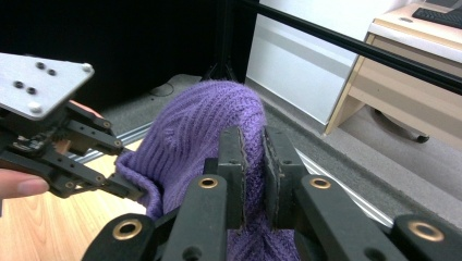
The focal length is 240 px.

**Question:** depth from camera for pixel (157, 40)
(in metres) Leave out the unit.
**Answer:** 1.490

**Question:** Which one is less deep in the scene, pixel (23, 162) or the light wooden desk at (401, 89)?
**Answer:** pixel (23, 162)

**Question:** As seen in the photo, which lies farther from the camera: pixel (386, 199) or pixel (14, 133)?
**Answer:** pixel (386, 199)

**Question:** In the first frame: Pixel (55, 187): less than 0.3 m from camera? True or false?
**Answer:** True

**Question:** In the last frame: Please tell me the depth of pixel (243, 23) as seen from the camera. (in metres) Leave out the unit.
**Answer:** 1.328

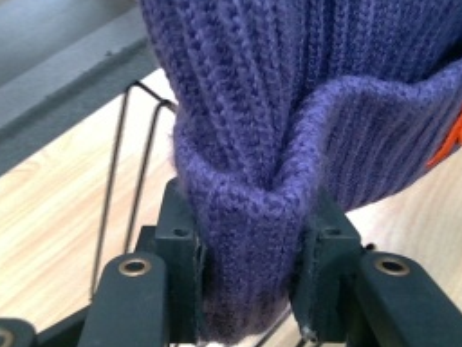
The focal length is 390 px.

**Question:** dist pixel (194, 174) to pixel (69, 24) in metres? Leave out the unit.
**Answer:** 1.802

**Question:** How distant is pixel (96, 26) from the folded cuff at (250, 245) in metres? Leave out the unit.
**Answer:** 1.748

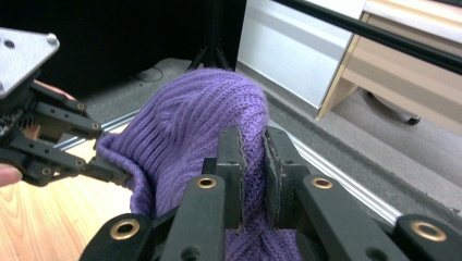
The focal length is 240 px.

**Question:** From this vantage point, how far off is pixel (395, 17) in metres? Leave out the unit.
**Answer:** 1.004

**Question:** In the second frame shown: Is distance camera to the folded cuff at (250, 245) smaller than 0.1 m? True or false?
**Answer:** True

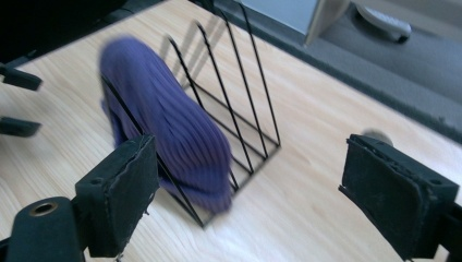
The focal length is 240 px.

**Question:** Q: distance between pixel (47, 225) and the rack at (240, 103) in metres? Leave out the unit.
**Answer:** 0.353

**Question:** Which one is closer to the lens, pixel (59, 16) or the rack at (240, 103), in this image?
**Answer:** rack at (240, 103)

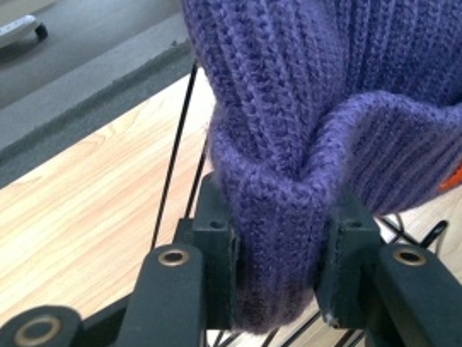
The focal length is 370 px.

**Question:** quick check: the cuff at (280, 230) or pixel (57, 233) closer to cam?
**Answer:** cuff at (280, 230)

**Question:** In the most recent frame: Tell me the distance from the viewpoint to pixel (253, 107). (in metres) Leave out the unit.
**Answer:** 0.070

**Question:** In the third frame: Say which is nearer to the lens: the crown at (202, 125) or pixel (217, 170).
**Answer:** pixel (217, 170)

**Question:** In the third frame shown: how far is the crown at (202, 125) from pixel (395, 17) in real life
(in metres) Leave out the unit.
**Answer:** 1.222

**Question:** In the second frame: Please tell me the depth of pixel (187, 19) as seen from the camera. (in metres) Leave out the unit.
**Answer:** 0.063

